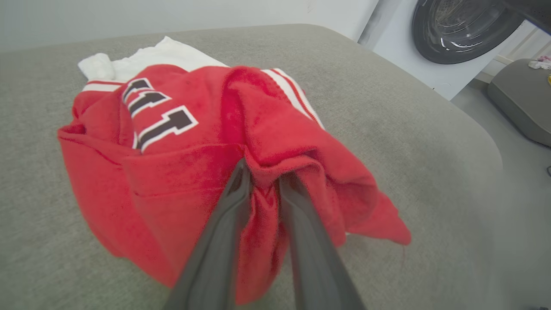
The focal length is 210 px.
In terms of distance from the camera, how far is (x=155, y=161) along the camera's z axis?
8.7 centimetres

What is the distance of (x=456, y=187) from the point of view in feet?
0.792

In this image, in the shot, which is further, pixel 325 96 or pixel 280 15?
pixel 280 15

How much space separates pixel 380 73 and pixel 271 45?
0.667 ft

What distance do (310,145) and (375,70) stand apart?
370 millimetres

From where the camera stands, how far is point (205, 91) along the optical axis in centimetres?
11.0

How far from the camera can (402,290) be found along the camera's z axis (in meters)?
0.152

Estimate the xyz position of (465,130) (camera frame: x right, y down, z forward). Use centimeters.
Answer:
(31.3, -3.0, 33.5)

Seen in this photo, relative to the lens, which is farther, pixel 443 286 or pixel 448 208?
pixel 448 208

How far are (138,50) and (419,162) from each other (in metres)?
0.356

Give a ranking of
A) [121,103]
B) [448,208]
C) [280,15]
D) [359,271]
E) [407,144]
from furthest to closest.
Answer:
[280,15]
[407,144]
[448,208]
[359,271]
[121,103]

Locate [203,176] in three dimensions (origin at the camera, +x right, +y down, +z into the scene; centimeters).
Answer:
(-3.0, 1.2, 9.1)

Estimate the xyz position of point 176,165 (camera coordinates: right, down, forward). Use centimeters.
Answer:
(-4.1, 0.7, 8.8)

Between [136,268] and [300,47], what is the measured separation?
0.366 m

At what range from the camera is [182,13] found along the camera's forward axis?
0.453 metres

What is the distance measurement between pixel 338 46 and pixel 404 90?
0.152m

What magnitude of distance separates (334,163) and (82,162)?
0.137 meters

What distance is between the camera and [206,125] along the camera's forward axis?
98 millimetres

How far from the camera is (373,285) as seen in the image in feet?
0.484

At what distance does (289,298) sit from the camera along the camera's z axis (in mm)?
126

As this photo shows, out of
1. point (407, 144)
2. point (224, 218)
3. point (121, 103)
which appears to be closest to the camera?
point (224, 218)

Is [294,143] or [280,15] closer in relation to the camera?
[294,143]

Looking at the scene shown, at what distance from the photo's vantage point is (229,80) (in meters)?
0.111
